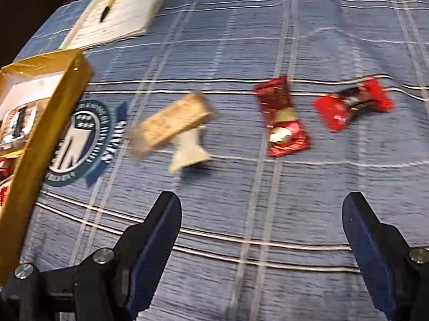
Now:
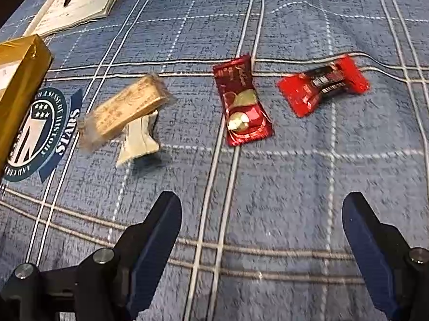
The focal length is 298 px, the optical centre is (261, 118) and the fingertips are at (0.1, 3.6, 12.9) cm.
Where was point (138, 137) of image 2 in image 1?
[188, 148]
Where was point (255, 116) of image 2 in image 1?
[295, 131]
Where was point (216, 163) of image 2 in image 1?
[261, 172]
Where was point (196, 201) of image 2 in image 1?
[243, 205]
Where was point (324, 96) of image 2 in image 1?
[353, 114]
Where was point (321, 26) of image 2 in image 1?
[350, 51]
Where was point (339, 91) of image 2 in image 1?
[367, 110]
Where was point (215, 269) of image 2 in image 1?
[260, 263]
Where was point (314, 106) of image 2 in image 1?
[346, 122]
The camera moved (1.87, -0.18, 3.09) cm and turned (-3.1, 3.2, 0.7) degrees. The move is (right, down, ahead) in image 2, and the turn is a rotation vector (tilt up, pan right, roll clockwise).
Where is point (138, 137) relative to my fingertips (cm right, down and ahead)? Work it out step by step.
Match in image 1: (188, 148)
Lens distortion: too large to triangulate
Depth by eye ≈ 19.8 cm
Right of the camera ≈ -8.7 cm
Down from the camera ≈ 1.4 cm
From the fingertips = (right, down, depth) - fingertips = (-8.7, 1.4, 19.8) - (0.1, 3.6, 12.9) = (-8.8, -2.2, 6.9) cm
If I closed now, would that point be between the fingertips? no
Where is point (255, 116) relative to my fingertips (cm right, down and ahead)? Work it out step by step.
Match in image 1: (295, 131)
Lens distortion: small
Without the rotation = (295, 131) rotated by (3.1, -3.2, -0.7) degrees = (278, 115)
Parallax in x = 278 - 255 = 23 px
Pixels from centre = 278 - 261 = 17 px
Depth = (focal length × move right - pixels from centre × move ahead) / parallax = (298 × 1.87 - 17 × 3.09) / 23 = (557.26 - 52.53) / 23 = 504.73 / 23 = 21.9 cm
Right of the camera = (x - centre x) × depth / focal length = (255 - 261) × 21.9 / 298 = -0.4 cm
Down from the camera = (y - centre y) × depth / focal length = (116 - 118) × 21.9 / 298 = -0.1 cm
From the fingertips = (right, down, depth) - fingertips = (-0.4, -0.1, 21.9) - (0.1, 3.6, 12.9) = (-0.5, -3.7, 9.0) cm
If I closed now, would that point be between the fingertips? no
